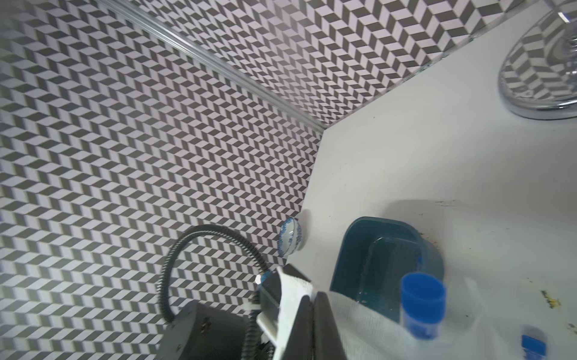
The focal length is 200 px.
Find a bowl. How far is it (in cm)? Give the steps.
Location: (291, 230)
Edges: (284, 257), (295, 219)
Size in pixels = sqrt((295 - 284)^2 + (257 - 219)^2) = 40 px
Real size: about 11.9 cm
Distance from the camera = focal length * real size / size in pixels = 200 * 11.9 / 40 = 59.5 cm
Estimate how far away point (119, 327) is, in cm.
52.8
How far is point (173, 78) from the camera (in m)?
0.610
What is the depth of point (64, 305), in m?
0.485
